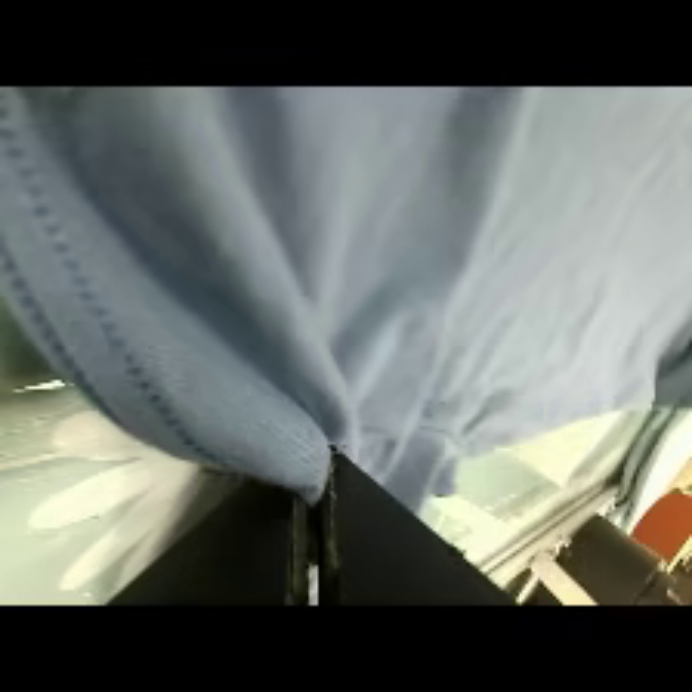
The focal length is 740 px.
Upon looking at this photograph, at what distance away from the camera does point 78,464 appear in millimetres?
158

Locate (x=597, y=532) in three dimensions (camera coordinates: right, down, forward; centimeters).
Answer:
(25.4, 16.2, 68.5)

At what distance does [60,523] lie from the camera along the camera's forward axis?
16.5 centimetres

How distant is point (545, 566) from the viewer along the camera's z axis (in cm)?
63.6

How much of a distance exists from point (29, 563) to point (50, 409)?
0.04 m

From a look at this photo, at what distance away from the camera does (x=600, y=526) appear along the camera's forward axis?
693 millimetres

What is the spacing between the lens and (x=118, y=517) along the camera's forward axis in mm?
178

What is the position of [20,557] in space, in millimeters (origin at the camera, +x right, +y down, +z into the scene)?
(-66, 43, 161)

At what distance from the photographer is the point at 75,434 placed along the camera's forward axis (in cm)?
15.2

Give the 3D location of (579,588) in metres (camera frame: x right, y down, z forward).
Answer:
(0.218, 0.196, 0.629)

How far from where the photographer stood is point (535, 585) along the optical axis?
646mm

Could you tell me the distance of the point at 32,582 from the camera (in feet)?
0.55

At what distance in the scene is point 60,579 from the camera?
0.17 m
